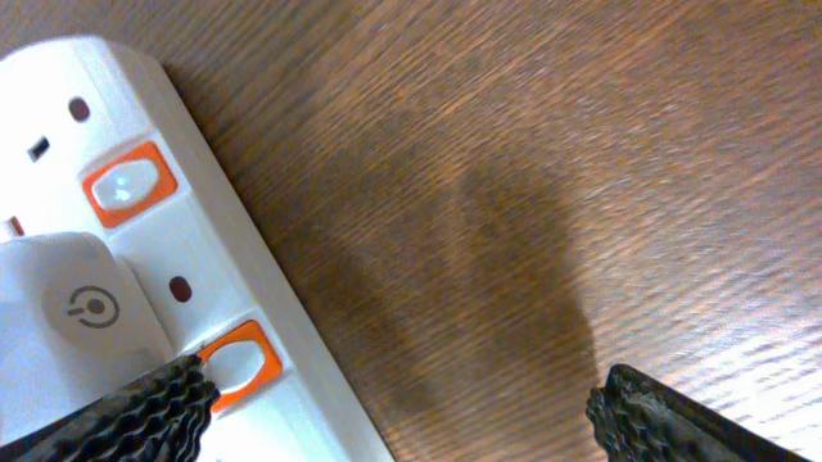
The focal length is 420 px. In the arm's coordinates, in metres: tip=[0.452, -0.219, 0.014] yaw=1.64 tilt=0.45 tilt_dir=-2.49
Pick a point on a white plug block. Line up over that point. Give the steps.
White plug block: pixel (77, 308)
Where the gripper would land: (427, 350)
Error right in the picture ≈ -0.060 m
Error up in the picture ≈ 0.019 m
Picture right, in the arm's axes = (cos(yaw), sin(yaw)) = (cos(1.64), sin(1.64)) = (-0.069, 0.998)
Picture up, in the arm's axes = (-sin(yaw), cos(yaw)) = (-0.998, -0.069)
Move = error right × picture right + error up × picture up = -0.060 × (-0.069, 0.998) + 0.019 × (-0.998, -0.069) = (-0.015, -0.061) m
Target = tip + move = (0.452, -0.219) + (-0.015, -0.061) = (0.437, -0.280) m
Length of the move = √((-0.015)² + (-0.061)²) = 0.063 m
Lined up to begin with (within 0.02 m)? 0.063 ≥ 0.02, so no
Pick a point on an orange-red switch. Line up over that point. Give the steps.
Orange-red switch: pixel (238, 359)
Where the gripper would land: (427, 350)
Error right in the picture ≈ -0.043 m
Error up in the picture ≈ 0.002 m
Picture right, in the arm's axes = (cos(yaw), sin(yaw)) = (cos(1.64), sin(1.64)) = (-0.069, 0.998)
Picture up, in the arm's axes = (-sin(yaw), cos(yaw)) = (-0.998, -0.069)
Move = error right × picture right + error up × picture up = -0.043 × (-0.069, 0.998) + 0.002 × (-0.998, -0.069) = (0.001, -0.043) m
Target = tip + move = (0.452, -0.219) + (0.001, -0.043) = (0.453, -0.262) m
Length of the move = √(0.001² + (-0.043)²) = 0.043 m
Lined up to begin with (within 0.02 m)? 0.043 ≥ 0.02, so no
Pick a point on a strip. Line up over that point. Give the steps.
Strip: pixel (278, 277)
Where the gripper would land: (427, 350)
Error right in the picture ≈ -0.041 m
Error up in the picture ≈ 0.020 m
Picture right, in the arm's axes = (cos(yaw), sin(yaw)) = (cos(1.64), sin(1.64)) = (-0.069, 0.998)
Picture up, in the arm's axes = (-sin(yaw), cos(yaw)) = (-0.998, -0.069)
Move = error right × picture right + error up × picture up = -0.041 × (-0.069, 0.998) + 0.020 × (-0.998, -0.069) = (-0.017, -0.042) m
Target = tip + move = (0.452, -0.219) + (-0.017, -0.042) = (0.435, -0.261) m
Length of the move = √((-0.017)² + (-0.042)²) = 0.045 m
Lined up to begin with (within 0.02 m)? 0.045 ≥ 0.02, so no
